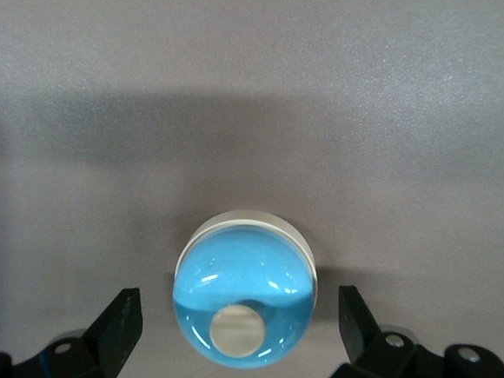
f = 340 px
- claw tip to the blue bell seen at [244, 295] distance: 48 mm
